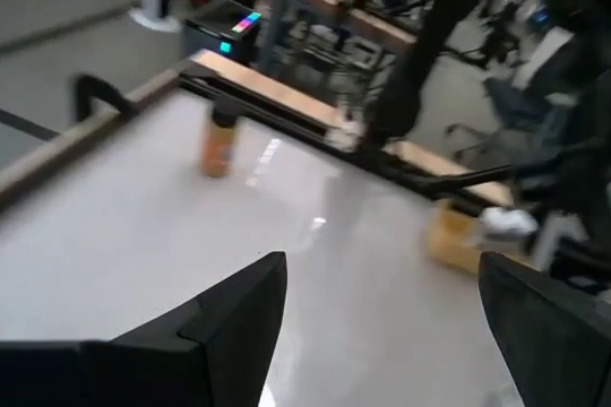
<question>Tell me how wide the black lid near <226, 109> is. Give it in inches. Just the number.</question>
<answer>1.4</answer>
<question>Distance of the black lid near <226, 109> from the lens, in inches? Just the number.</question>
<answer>19.1</answer>
